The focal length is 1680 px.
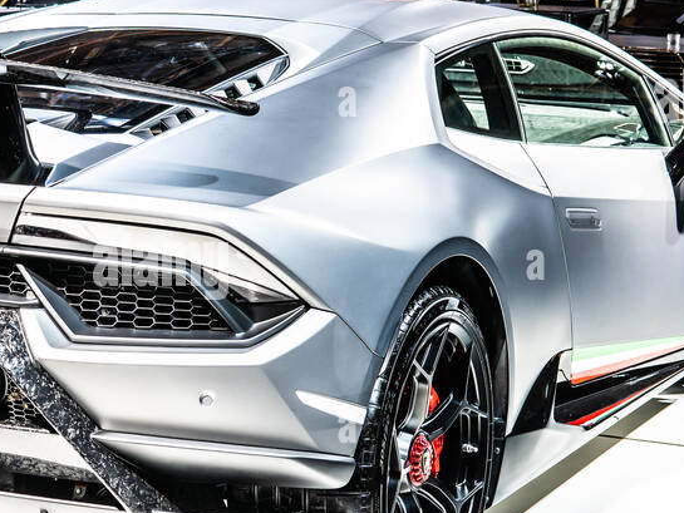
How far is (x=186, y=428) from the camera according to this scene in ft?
10.5

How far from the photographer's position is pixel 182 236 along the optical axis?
3.17m

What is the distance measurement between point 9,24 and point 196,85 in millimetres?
958

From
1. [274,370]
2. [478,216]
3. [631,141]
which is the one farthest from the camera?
[631,141]

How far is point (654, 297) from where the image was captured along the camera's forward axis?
15.9ft

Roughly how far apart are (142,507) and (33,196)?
2.11 ft

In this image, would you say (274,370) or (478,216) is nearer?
(274,370)

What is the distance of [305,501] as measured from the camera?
3290 mm

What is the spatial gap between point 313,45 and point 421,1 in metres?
0.54

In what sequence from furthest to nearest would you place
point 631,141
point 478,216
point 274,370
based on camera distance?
point 631,141 > point 478,216 > point 274,370

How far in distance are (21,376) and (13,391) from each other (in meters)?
0.12

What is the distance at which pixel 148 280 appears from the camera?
3233 millimetres

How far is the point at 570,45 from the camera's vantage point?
484 cm

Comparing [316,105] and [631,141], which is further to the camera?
[631,141]

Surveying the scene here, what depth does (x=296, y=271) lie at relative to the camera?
3230 millimetres

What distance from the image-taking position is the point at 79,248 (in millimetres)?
3200

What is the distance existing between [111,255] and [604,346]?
1768 mm

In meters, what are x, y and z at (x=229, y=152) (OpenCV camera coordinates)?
(-0.23, -0.21, 3.42)

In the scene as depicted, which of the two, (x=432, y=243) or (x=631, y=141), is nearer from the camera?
(x=432, y=243)

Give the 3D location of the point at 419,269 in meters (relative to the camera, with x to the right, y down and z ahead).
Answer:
(0.16, 0.03, 3.55)

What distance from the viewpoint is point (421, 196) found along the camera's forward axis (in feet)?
12.0

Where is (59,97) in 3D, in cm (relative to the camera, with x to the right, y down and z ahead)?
(-67, -38, 398)

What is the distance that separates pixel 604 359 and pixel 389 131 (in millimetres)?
1141
